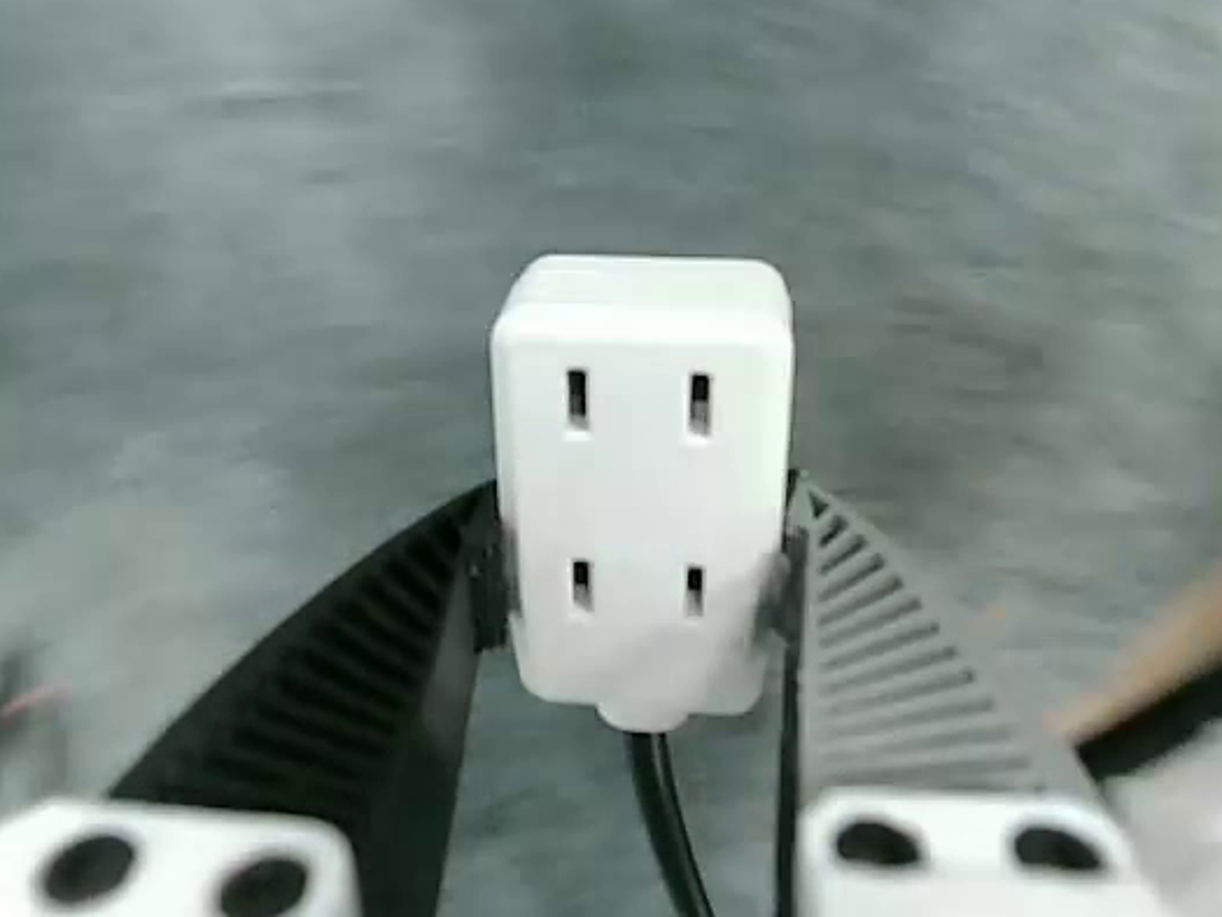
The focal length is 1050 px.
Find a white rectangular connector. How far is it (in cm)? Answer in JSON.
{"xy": [637, 369], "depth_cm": 10.5}
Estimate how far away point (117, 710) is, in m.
0.185
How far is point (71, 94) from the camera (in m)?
0.145
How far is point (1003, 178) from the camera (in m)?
0.125
